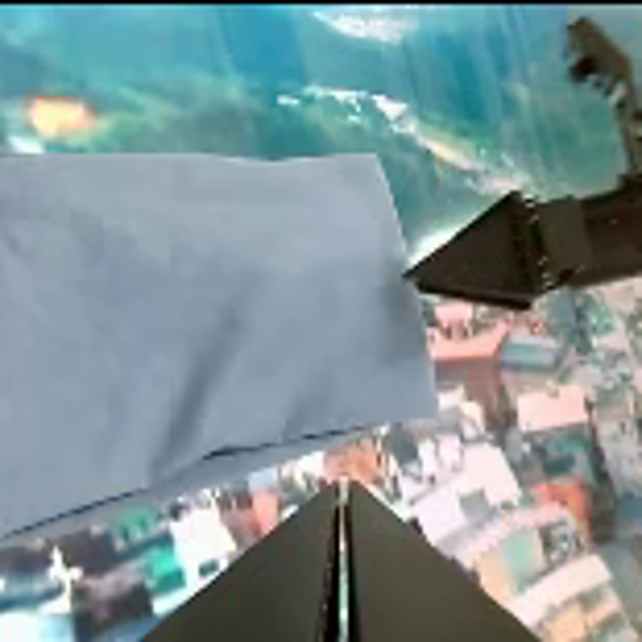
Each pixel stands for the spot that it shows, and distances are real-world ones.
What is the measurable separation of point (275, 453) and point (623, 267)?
22.8cm

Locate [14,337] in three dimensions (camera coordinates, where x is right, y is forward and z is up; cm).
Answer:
(-15.0, 48.9, -0.8)

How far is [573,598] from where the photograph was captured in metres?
0.728

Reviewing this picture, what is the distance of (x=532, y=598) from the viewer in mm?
702

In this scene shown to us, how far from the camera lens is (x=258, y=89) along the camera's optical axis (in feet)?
2.137

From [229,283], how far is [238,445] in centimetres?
9.2

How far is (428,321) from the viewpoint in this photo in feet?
2.286

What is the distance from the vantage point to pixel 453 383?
699 mm

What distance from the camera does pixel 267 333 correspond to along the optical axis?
0.584 metres

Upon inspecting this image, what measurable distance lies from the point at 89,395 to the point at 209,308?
8.8 centimetres

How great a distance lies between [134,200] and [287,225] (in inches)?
4.03

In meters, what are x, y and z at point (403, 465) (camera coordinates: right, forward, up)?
(0.055, 0.657, -0.096)

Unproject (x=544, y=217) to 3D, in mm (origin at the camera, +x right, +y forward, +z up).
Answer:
(123, 548, 57)

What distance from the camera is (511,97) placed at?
0.800 metres

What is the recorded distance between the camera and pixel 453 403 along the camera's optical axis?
2.281ft

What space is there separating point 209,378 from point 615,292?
1.372 feet

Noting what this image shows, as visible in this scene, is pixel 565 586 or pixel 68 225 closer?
pixel 68 225

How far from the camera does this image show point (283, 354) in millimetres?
592

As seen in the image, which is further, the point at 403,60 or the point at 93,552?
the point at 403,60

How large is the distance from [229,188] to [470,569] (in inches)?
11.96
